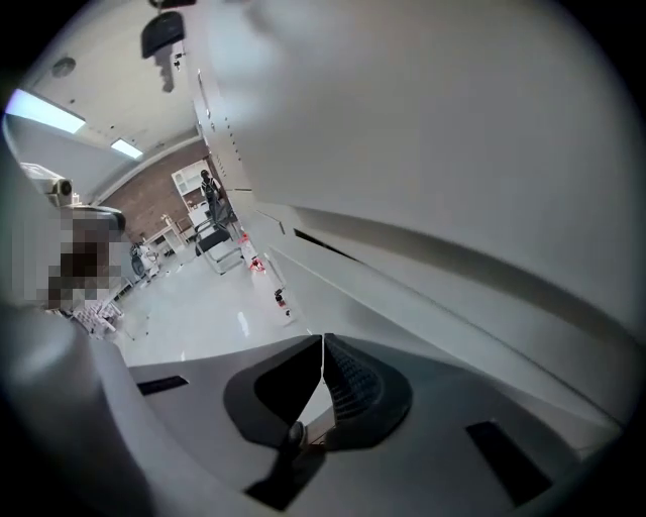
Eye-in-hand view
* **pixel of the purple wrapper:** No purple wrapper in view.
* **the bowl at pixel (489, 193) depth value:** Not found.
* **shiny floor pixel:** (203, 303)
